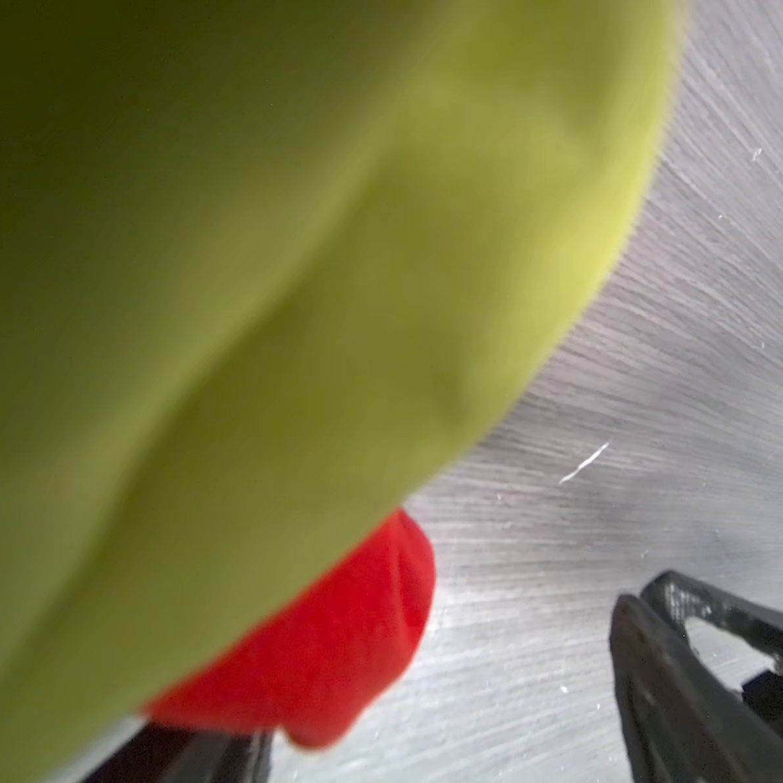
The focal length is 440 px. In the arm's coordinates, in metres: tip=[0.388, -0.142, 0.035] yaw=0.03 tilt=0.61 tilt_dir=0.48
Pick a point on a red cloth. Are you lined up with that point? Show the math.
Red cloth: pixel (249, 686)
Where the gripper would land, going straight down: (386, 566)
Gap right in the picture ≈ -0.036 m
Gap up in the picture ≈ 0.001 m
Picture right, in the arm's axes = (cos(yaw), sin(yaw)) = (cos(0.03), sin(0.03)) = (1.000, 0.030)
Picture up, in the arm's axes = (-sin(yaw), cos(yaw)) = (-0.030, 1.000)
Move = gap right × picture right + gap up × picture up = -0.036 × (1.000, 0.030) + 0.001 × (-0.030, 1.000) = (-0.036, 0.000) m
Target = tip + move = (0.388, -0.142) + (-0.036, 0.000) = (0.352, -0.142) m
Distance to move = √((-0.036)² + 0.000²) = 0.036 m
Lined up (within 0.02 m)? 0.036 ≥ 0.02, so no
